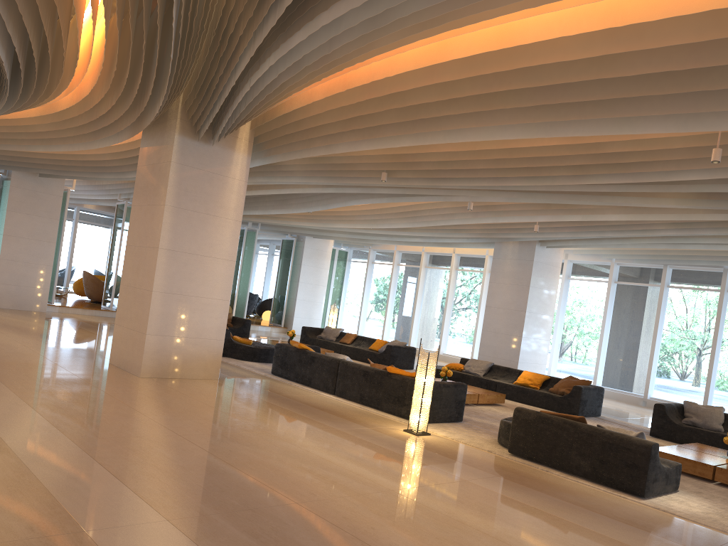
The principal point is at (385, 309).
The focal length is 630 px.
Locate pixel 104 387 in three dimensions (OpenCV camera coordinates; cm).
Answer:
(-354, 99, 792)

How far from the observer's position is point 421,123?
7291 millimetres

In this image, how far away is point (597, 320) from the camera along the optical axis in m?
16.8

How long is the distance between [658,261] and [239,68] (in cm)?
1240

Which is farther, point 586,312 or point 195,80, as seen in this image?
point 586,312

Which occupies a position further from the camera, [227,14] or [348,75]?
[348,75]

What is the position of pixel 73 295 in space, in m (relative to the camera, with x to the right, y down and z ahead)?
(-11.36, -0.51, 22.93)

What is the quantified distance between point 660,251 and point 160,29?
41.4ft

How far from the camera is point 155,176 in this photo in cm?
936

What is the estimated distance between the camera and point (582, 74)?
218 inches

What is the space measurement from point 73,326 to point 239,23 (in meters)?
11.0

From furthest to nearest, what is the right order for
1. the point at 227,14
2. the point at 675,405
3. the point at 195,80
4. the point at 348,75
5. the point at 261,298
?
the point at 261,298
the point at 675,405
the point at 195,80
the point at 348,75
the point at 227,14

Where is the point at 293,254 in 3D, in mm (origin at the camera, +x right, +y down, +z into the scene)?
(-3284, -1934, 22366)

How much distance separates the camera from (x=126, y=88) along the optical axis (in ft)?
29.0

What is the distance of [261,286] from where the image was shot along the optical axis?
29.0 m

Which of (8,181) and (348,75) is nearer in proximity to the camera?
(348,75)

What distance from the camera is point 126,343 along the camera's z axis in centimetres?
952

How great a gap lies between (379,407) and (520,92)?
4809 mm

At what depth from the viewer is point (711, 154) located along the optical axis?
271 inches

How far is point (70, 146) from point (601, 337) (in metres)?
13.0

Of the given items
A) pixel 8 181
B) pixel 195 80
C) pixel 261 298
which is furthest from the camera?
pixel 261 298

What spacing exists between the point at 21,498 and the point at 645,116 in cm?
595

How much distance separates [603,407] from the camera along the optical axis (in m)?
14.0
